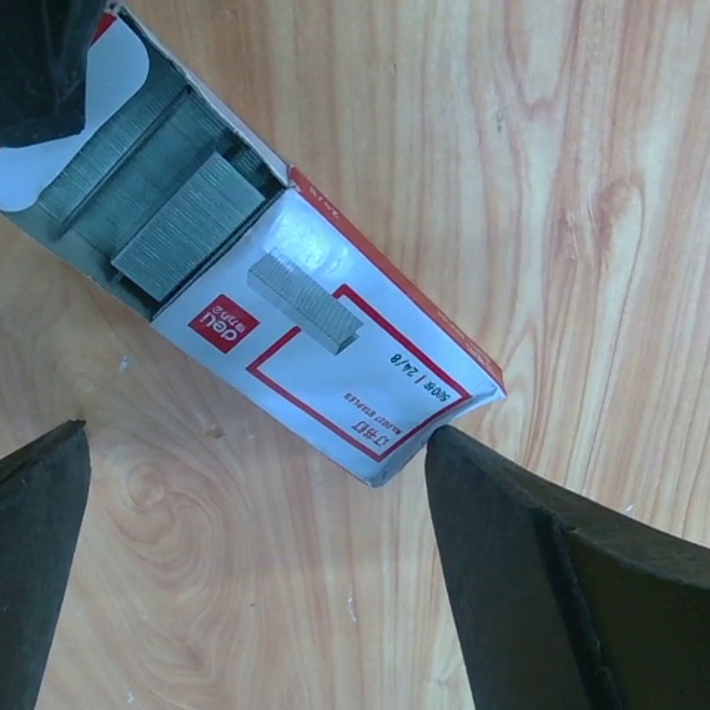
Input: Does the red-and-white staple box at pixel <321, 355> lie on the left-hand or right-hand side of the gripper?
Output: right
